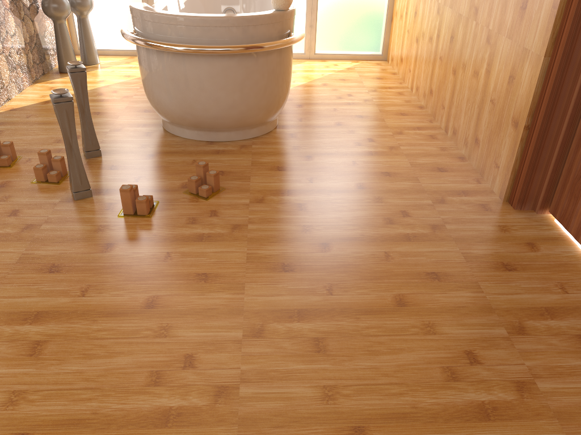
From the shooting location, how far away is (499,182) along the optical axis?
2.35 metres

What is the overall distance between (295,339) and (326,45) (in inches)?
139

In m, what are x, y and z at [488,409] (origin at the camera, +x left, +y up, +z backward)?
(-0.53, -0.51, -1.34)

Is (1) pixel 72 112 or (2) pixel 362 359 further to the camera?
(1) pixel 72 112

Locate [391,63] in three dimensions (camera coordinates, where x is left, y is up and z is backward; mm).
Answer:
(-875, 1335, -4345)

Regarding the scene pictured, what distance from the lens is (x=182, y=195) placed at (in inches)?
90.2

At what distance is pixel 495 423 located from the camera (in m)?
1.30

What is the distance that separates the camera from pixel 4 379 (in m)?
1.38

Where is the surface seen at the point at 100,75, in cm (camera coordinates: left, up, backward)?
(146, 109, -387)

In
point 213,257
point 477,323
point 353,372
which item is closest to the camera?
point 353,372

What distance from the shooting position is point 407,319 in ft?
5.35

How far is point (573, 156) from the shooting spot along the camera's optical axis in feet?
6.69

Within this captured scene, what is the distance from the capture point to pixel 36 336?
59.8 inches

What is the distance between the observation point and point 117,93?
3.52 meters

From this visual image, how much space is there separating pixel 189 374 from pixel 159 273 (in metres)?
0.49

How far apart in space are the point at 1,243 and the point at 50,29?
262cm

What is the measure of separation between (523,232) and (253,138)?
1.51 metres

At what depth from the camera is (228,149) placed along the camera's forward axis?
8.99ft

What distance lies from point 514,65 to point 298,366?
1.66 metres

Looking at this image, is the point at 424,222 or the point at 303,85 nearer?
the point at 424,222

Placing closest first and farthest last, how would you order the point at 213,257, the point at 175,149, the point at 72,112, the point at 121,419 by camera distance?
the point at 121,419, the point at 213,257, the point at 72,112, the point at 175,149

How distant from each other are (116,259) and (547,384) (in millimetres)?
1474

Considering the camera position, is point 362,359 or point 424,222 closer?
point 362,359
